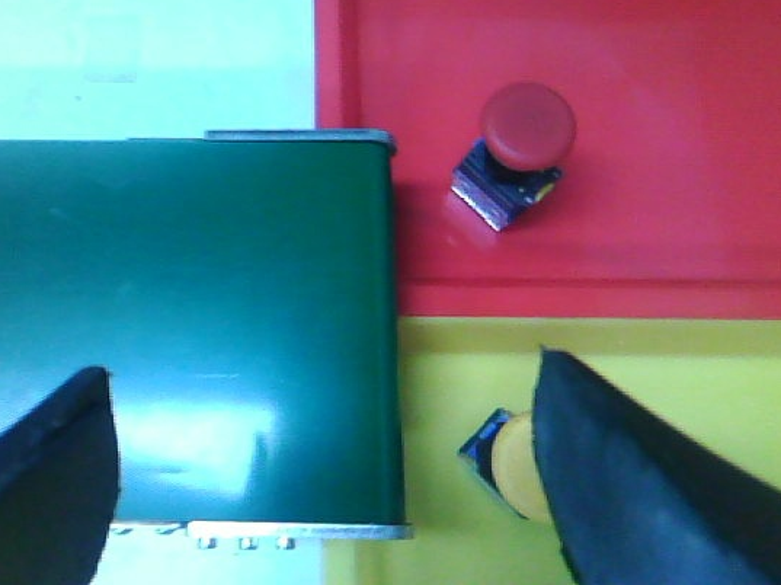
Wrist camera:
Question: width of the red button? Round it. Tell me briefly.
Answer: Approximately 4 centimetres.

Question: Estimate the distance from the camera to the red tray @ (650,18). Round it. Tell me briefly.
Answer: 39 centimetres, roughly.

Question: Work out which of the red button and the yellow tray @ (711,374) is closer to the camera. Tell me briefly.
Answer: The closer one is the red button.

